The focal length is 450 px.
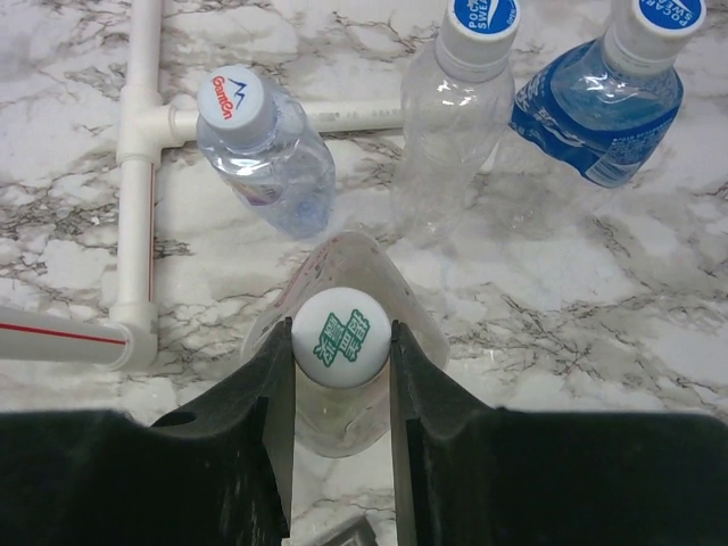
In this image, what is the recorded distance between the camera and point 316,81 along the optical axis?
0.406 meters

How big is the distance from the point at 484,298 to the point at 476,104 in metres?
0.188

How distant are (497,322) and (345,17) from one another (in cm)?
31.7

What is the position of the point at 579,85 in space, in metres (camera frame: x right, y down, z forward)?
(0.104, -0.094, 0.217)

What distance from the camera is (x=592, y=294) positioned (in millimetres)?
357

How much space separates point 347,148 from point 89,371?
0.278 metres

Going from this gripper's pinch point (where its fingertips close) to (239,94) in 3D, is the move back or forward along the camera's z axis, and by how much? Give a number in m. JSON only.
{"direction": "forward", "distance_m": 0.047}

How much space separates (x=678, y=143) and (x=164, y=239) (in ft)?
1.481

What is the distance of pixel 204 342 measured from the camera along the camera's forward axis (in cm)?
35.2

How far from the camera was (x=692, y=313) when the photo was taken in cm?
35.3

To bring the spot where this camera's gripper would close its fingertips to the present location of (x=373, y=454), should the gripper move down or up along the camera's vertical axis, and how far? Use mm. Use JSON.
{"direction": "down", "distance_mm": 114}

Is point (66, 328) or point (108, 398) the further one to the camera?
point (108, 398)

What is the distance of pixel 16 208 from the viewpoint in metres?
0.381

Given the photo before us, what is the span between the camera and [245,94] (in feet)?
0.643

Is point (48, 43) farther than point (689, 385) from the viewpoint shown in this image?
Yes

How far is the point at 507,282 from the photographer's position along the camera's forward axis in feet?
1.182

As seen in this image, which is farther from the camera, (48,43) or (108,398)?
(48,43)

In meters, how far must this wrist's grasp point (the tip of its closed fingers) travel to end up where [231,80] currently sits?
0.129

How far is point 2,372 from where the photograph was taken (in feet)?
1.146

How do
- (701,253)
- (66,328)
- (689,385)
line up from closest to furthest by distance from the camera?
(66,328)
(689,385)
(701,253)

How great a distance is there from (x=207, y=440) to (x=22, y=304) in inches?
15.67

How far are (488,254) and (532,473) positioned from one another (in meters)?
0.341

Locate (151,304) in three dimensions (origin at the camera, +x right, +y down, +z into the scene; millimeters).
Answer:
(-166, 22, 342)

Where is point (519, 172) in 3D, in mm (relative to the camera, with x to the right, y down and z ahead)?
(127, -87, 372)

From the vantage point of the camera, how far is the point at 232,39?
418mm

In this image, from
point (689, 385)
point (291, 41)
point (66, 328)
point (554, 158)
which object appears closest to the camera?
point (66, 328)

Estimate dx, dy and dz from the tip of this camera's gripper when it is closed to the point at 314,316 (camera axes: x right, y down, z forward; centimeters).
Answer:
(-0.9, -0.8, -2.2)
